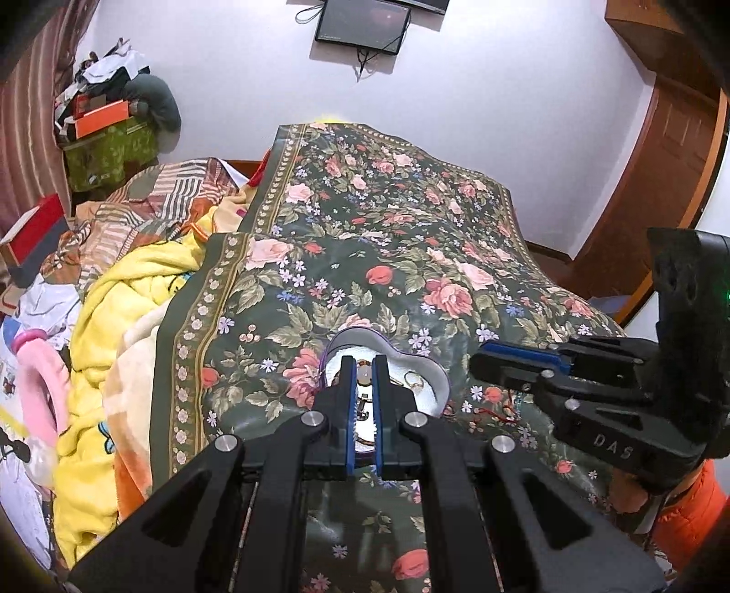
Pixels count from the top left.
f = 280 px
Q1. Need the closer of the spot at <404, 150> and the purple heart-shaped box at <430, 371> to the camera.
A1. The purple heart-shaped box at <430, 371> is the nearer one.

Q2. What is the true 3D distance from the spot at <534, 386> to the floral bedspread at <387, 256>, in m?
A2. ~0.248 meters

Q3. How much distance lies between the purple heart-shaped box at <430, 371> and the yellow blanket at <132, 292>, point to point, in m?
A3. It's about 0.362 meters.

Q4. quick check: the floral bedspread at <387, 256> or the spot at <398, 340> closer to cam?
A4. The spot at <398, 340>.

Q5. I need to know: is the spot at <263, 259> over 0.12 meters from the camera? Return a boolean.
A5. True

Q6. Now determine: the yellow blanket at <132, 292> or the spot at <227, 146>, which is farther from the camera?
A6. The spot at <227, 146> sits farther back.

